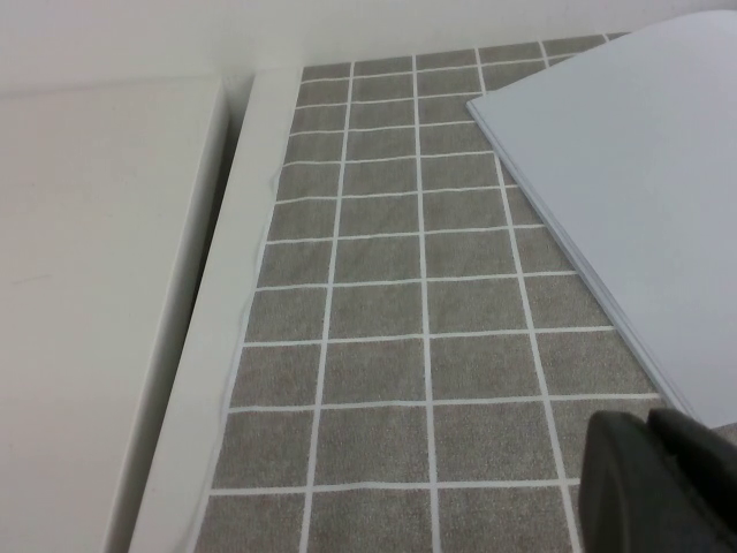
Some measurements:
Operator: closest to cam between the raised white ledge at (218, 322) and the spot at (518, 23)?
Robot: It's the raised white ledge at (218, 322).
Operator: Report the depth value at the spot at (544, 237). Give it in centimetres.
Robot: About 37 cm.
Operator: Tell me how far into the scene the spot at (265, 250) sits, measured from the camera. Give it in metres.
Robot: The spot at (265, 250) sits about 0.39 m away.
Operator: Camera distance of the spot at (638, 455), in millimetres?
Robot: Around 93 mm.
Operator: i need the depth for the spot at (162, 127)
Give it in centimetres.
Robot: Close to 50 cm.
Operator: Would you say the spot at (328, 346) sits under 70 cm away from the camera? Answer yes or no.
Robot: Yes.
